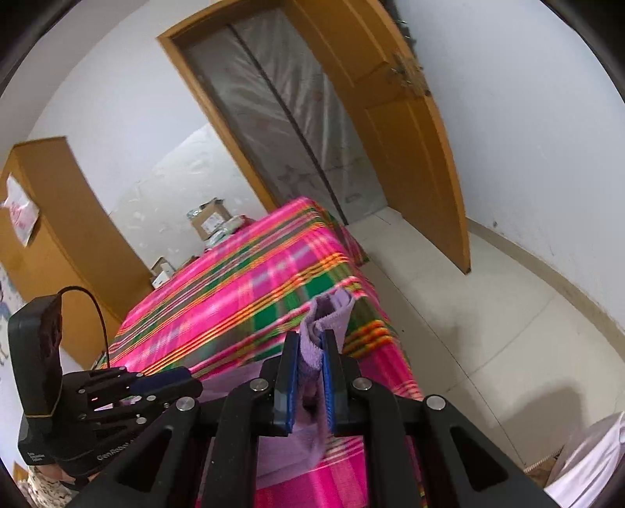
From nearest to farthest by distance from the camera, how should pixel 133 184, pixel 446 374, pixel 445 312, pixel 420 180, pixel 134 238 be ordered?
pixel 446 374
pixel 445 312
pixel 420 180
pixel 133 184
pixel 134 238

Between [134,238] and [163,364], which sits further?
[134,238]

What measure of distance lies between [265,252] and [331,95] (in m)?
1.561

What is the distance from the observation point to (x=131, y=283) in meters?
1.211

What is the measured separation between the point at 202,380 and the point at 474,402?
81.2 centimetres

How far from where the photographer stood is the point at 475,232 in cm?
112.8

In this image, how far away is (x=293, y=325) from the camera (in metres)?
0.263

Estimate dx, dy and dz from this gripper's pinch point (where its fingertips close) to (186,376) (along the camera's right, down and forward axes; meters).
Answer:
(-0.110, 0.054, 0.049)

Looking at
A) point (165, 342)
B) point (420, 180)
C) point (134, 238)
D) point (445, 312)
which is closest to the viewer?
point (165, 342)

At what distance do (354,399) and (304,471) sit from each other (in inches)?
4.51

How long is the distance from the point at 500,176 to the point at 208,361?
1.205 m

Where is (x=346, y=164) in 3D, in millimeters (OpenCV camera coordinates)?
(277, -821, 1669)

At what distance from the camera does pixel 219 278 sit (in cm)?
48.4

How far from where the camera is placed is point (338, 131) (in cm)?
152.4

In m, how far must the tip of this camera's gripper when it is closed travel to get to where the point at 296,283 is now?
0.194

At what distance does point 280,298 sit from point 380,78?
3.325ft

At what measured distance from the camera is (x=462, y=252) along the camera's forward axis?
93.2 cm

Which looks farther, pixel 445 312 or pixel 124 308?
pixel 124 308

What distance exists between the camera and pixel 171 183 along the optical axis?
1.236 meters

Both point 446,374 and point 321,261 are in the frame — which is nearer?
point 321,261

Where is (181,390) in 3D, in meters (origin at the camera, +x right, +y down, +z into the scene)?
(-0.100, 0.091, 0.152)

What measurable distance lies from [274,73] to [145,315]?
5.456 ft

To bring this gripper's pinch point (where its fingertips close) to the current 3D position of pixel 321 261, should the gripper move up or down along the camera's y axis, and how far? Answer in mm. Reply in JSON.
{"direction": "up", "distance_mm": 54}

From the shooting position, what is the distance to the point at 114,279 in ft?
3.502

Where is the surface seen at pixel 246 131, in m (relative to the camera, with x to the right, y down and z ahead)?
(-0.437, -0.979, 1.403)

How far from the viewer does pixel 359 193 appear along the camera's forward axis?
1.802 m

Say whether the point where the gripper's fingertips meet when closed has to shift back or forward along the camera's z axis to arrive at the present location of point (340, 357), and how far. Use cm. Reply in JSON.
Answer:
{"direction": "back", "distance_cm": 2.9}
